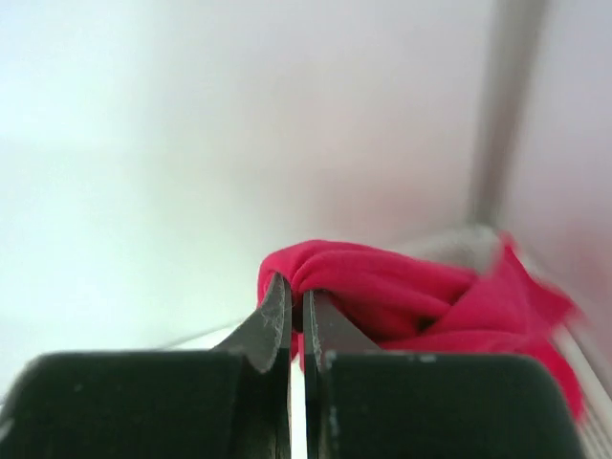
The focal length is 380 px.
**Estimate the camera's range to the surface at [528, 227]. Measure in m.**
0.440 meters.

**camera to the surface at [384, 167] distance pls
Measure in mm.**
447 millimeters.

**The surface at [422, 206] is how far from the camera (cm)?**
52.2 centimeters.

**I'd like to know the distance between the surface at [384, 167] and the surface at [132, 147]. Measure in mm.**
276 millimeters.

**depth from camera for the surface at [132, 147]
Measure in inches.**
13.9 inches.

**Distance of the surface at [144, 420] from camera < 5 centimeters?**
Yes.

